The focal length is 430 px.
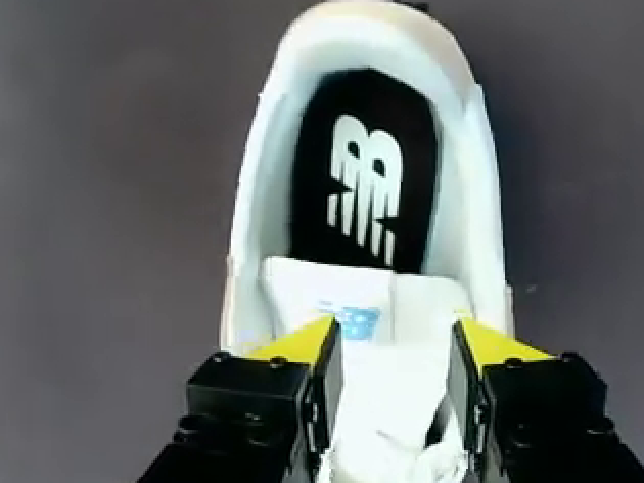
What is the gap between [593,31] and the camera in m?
0.176

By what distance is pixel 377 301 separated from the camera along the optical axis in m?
0.135

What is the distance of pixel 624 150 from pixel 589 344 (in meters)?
0.112

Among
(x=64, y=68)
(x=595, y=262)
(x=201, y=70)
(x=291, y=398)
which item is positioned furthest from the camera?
(x=64, y=68)

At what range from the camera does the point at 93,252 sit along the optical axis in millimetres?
260

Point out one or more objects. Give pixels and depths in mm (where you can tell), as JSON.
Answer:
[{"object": "white tongue", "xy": [381, 373], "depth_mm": 147}, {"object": "black insole", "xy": [362, 181]}]

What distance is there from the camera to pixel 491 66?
192 mm

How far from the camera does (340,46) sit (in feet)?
0.322

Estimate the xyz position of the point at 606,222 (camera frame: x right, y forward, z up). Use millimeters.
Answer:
(150, 194, 5)

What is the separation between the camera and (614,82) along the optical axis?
179 millimetres

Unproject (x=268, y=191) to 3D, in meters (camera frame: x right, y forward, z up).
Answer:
(-0.018, 0.144, 0.016)

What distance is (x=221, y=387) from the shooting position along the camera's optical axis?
88 millimetres

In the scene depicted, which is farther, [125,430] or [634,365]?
[125,430]

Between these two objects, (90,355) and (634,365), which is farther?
(90,355)

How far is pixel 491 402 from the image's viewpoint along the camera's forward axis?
0.261 ft

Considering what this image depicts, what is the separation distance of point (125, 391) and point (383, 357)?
221 millimetres

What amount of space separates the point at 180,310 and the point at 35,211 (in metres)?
0.139

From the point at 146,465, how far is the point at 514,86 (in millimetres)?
363
